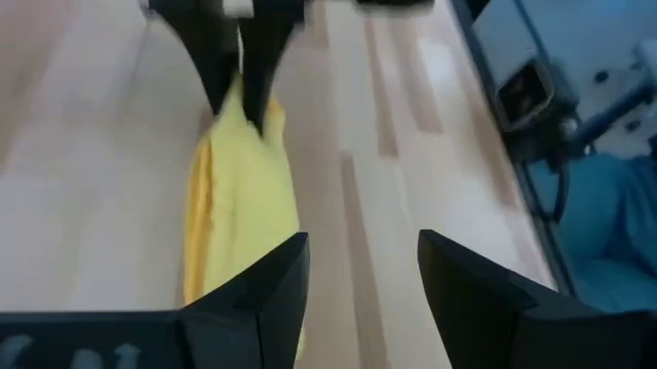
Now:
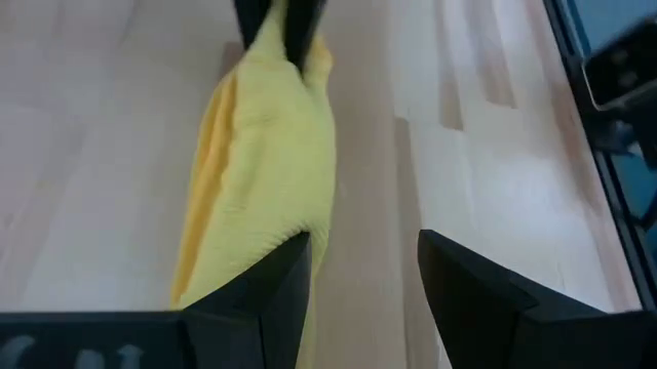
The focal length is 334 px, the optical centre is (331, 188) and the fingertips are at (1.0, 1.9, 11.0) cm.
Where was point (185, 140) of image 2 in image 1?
[173, 188]
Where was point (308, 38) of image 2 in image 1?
[263, 100]
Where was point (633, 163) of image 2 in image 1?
[542, 168]
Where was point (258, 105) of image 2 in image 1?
[227, 157]
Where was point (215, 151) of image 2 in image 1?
[203, 196]
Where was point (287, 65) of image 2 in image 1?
[248, 129]
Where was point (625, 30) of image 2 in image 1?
[518, 67]
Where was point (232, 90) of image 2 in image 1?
[209, 150]
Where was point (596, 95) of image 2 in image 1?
[509, 116]
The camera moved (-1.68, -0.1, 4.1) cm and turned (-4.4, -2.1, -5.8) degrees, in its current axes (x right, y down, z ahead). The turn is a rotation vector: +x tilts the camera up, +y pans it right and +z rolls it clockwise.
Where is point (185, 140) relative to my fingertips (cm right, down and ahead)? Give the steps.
Same point in image 1: (173, 188)
Lens distortion: small
Corrected for the turn = (173, 188) rotated by (4.4, 2.1, 5.8) degrees = (189, 147)
Parallax in y = 147 - 140 = 7 px, too small to triangulate
Depth ≈ 14.3 cm
Right of the camera = (x - centre x) × depth / focal length = (185 - 331) × 14.3 / 334 = -6.3 cm
Down from the camera = (y - centre y) × depth / focal length = (140 - 188) × 14.3 / 334 = -2.1 cm
From the fingertips = (right, down, depth) - fingertips = (-6.3, -2.1, 14.3) - (1.0, 1.9, 11.0) = (-7.3, -4.0, 3.3) cm
Is that point where the fingertips would close? no
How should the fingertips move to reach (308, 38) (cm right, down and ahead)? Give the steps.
Same point in image 1: (263, 100)
Lens distortion: small
Corrected for the turn = (263, 100) rotated by (4.4, 2.1, 5.8) degrees = (285, 67)
Parallax in y = 67 - 38 = 29 px
Pixels from centre = 67 - 188 = -121 px
Depth = (focal length × move down - pixels from centre × move ahead) / parallax = (334 × (-0.1) - (-121) × 4.1) / 29 = (-33.4 - (-496.1)) / 29 = 462.7 / 29 = 16.0 cm
Right of the camera = (x - centre x) × depth / focal length = (308 - 331) × 16.0 / 334 = -1.1 cm
Down from the camera = (y - centre y) × depth / focal length = (38 - 188) × 16.0 / 334 = -7.2 cm
From the fingertips = (right, down, depth) - fingertips = (-1.1, -7.2, 16.0) - (1.0, 1.9, 11.0) = (-2.1, -9.1, 5.0) cm
Is that point where the fingertips would close? no
